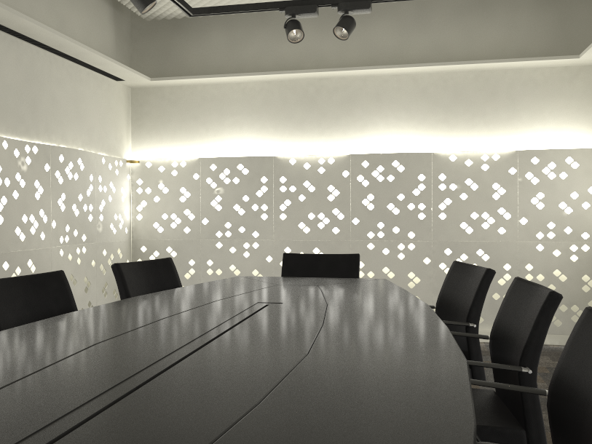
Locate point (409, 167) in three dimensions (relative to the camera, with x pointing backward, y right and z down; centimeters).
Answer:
(-481, 84, -40)

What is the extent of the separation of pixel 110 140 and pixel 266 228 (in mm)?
1400

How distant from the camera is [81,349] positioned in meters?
1.51

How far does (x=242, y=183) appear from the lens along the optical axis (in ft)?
16.5

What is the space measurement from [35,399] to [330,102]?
13.8 feet

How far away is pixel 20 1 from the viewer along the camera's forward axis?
3815 mm

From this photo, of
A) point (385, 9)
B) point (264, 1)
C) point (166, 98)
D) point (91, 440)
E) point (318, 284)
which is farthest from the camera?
point (166, 98)

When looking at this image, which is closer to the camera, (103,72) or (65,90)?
(65,90)

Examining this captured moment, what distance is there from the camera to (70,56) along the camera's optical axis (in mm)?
4239

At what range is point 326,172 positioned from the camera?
494cm

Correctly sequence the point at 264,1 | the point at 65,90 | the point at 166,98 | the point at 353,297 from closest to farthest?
the point at 353,297, the point at 65,90, the point at 264,1, the point at 166,98

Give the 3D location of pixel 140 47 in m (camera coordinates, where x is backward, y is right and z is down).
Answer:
(-5.33, -1.30, -1.46)

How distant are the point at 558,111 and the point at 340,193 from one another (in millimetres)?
1674

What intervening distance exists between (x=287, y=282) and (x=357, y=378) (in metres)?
1.72

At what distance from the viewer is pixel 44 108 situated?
4072mm

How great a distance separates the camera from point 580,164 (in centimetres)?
459

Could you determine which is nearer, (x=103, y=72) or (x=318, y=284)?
(x=318, y=284)

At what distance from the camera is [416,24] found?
16.2 ft

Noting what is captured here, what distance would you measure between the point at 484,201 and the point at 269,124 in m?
1.74

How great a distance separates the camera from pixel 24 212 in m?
3.75

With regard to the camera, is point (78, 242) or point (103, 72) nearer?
point (78, 242)

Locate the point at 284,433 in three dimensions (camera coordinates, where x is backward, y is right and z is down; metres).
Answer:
(-0.94, -0.02, 0.31)

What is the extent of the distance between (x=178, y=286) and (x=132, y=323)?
1.27 meters
